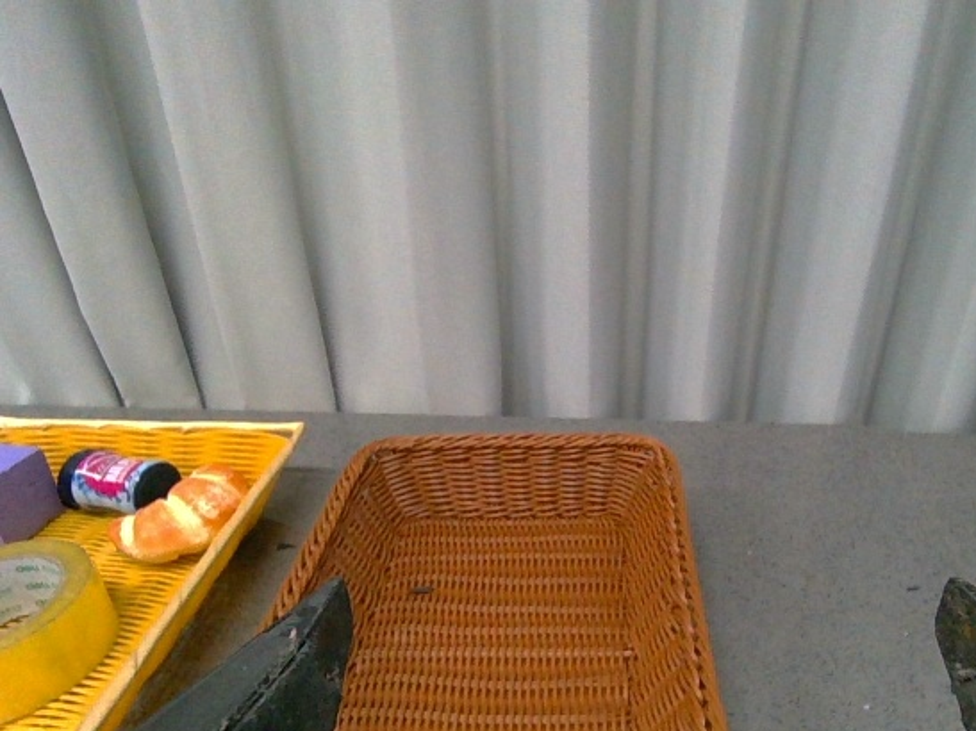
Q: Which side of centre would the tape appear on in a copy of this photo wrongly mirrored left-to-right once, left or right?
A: right
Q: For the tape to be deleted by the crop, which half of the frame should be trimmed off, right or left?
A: left
